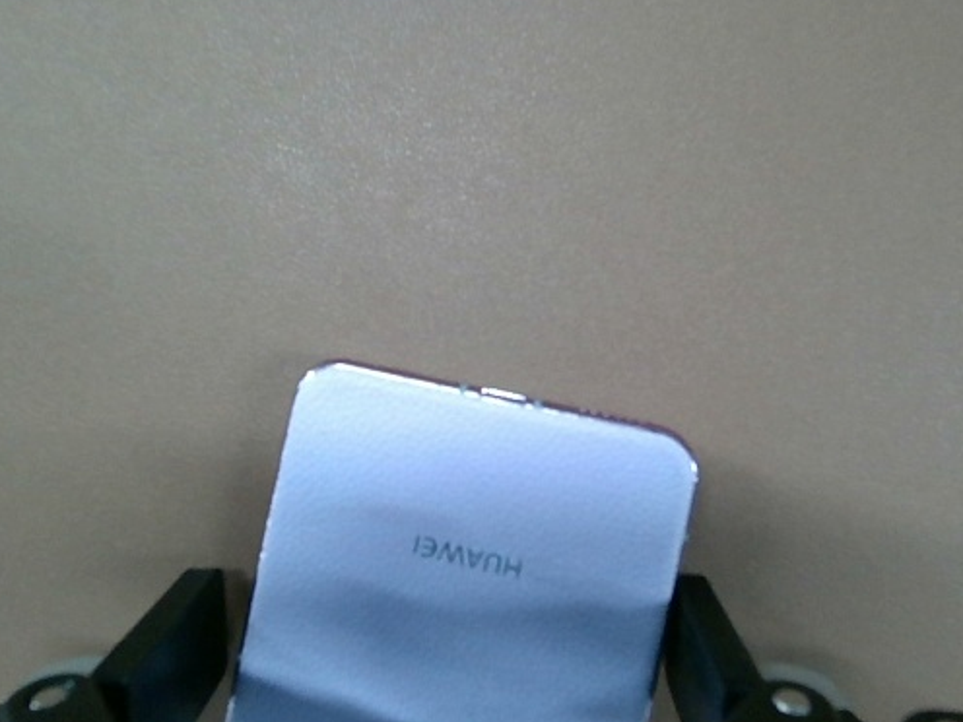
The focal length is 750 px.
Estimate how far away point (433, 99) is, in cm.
15.3
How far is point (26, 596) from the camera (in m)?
0.147
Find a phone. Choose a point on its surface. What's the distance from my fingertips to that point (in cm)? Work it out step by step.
Where the fingertips would meet: pixel (452, 592), depth ≈ 16.4 cm
Phone: pixel (468, 557), depth ≈ 13.2 cm
Ahead = object depth − fingertip depth = 13.2 − 16.4 = -3.2 cm
Right of the fingertips ≈ 0.5 cm
Down from the fingertips ≈ -1.8 cm
Total distance = √(ahead² + right² + down²) = √((-3.2)² + 0.5² + (-1.8)²) = 3.7 cm
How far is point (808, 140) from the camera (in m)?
0.154
